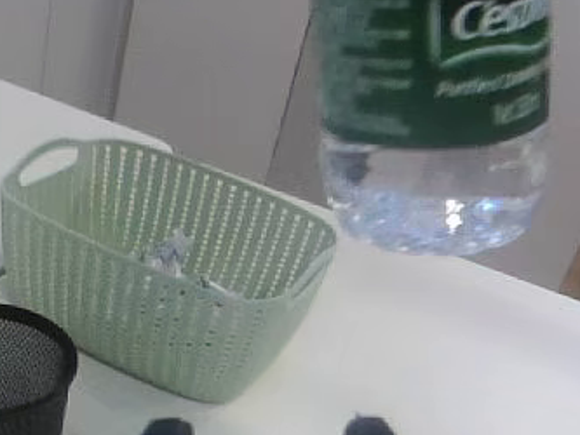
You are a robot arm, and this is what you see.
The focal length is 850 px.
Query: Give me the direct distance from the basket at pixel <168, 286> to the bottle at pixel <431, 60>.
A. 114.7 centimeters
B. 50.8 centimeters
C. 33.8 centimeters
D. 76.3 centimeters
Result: C
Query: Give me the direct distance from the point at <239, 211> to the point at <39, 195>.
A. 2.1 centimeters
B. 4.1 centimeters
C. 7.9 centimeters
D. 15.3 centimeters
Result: D
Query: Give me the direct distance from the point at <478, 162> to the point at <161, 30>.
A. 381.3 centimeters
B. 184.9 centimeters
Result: B
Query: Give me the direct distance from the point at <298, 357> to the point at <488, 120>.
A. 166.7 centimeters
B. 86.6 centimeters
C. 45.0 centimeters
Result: C
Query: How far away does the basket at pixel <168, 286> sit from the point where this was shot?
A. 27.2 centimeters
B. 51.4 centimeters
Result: B
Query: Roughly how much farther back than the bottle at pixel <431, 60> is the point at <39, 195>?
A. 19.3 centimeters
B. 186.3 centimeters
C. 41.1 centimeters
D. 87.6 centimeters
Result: C
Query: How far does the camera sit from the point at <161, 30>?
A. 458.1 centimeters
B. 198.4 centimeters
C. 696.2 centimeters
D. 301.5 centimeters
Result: B
